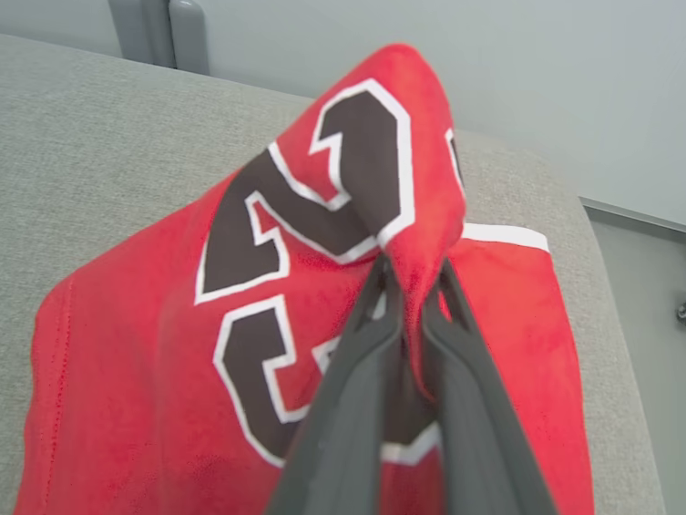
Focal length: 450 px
[request] Point (558, 9) — depth (centimetres)? No need to be exact. Don't use digits.
[reply] Forty-nine centimetres
[request] What distance is point (16, 204) from the camera at (centimetres)? No need to be exact. Don't use digits.
[reply] Twenty-six centimetres
[request] Guess how far point (616, 20) is from the lens. Use centimetres. No need to be exact. Don't use digits.
[reply] Forty-nine centimetres
[request] Compute the depth of point (526, 28) in camera coordinates. Use centimetres. No need to be exact. Don't use digits.
[reply] Fifty-two centimetres
[request] What distance separates point (566, 475) from the camera (centimetres)? No need to be exact. Don't use digits.
[reply] Twenty-one centimetres
[request] Distance from point (526, 28) to point (16, 204) (centimetres)? No need to be exact. Don't use digits.
[reply] Fifty-four centimetres
[request] Guess how far point (108, 166) is from the lens. Use centimetres. No need to be exact. Don't use digits.
[reply] Twenty-nine centimetres
